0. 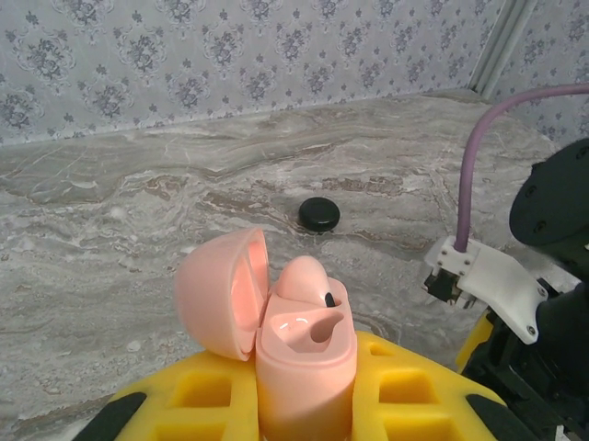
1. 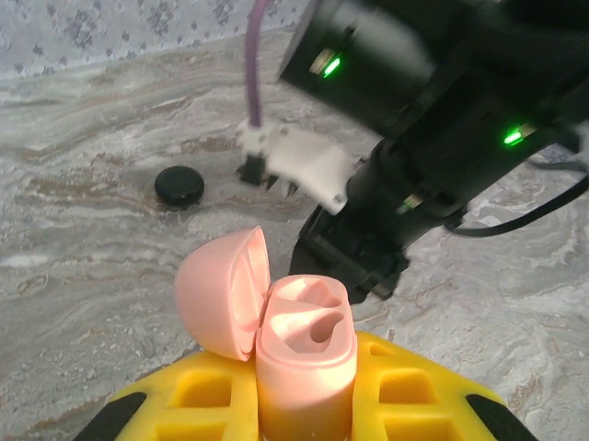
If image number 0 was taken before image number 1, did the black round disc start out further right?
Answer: Yes
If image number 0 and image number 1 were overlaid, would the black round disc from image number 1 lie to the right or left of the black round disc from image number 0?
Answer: Left
